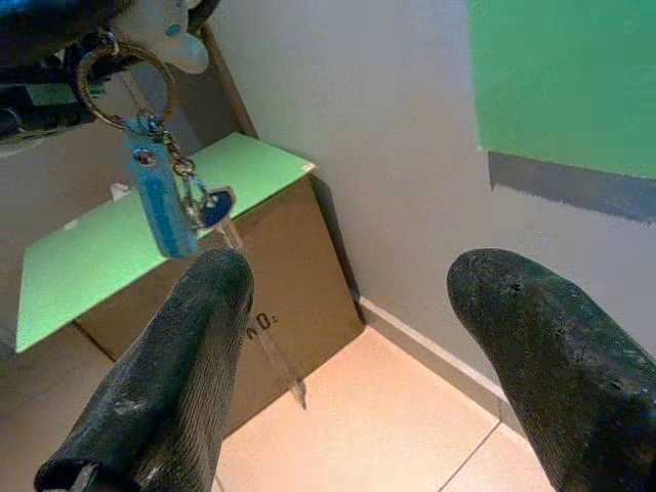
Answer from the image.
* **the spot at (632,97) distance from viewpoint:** 30.0cm
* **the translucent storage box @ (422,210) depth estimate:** not in the image
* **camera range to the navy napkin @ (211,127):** not in view
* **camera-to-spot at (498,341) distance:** 8.6cm
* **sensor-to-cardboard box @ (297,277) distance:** 88.7cm
